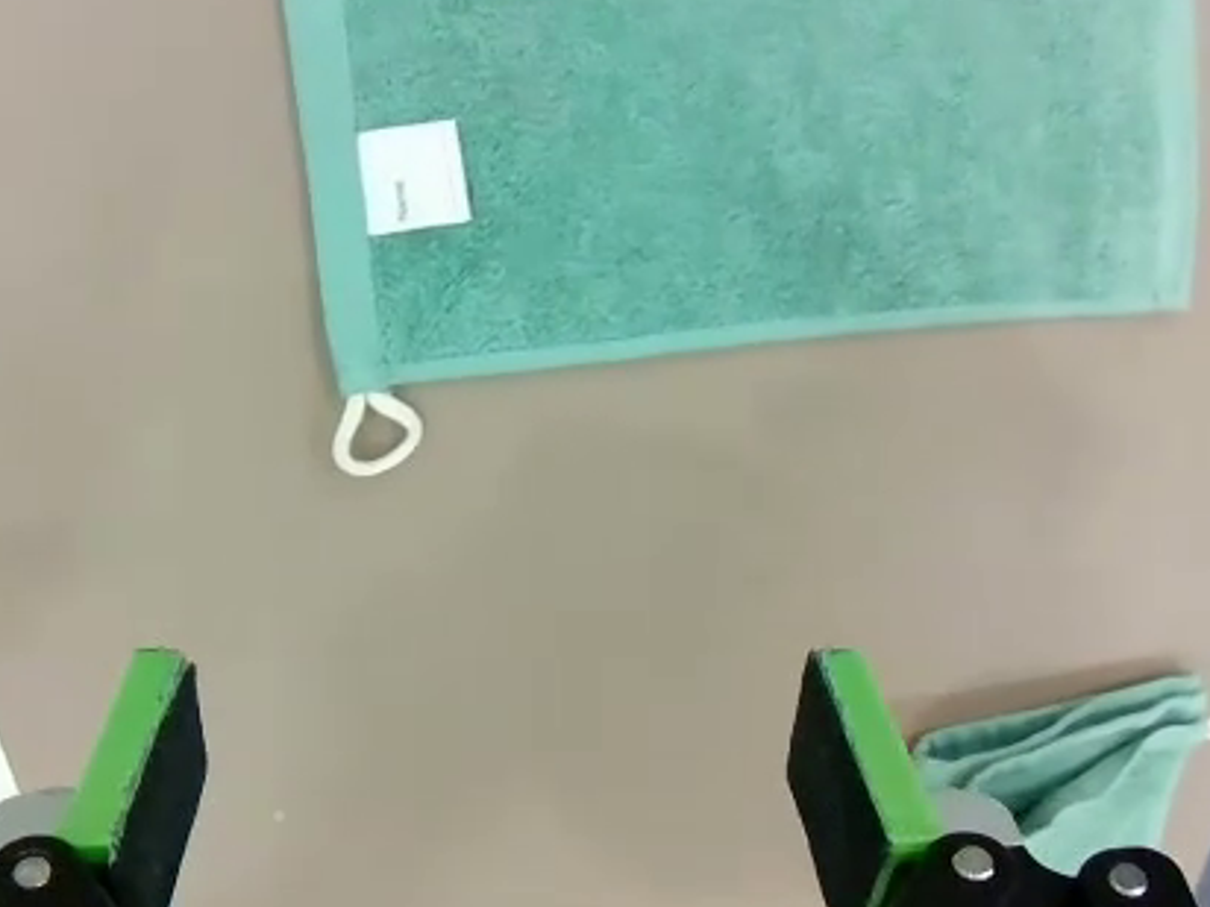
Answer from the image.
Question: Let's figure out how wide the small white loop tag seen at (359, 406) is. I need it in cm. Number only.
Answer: 2.8

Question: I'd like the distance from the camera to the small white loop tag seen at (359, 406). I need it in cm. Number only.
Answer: 34.2

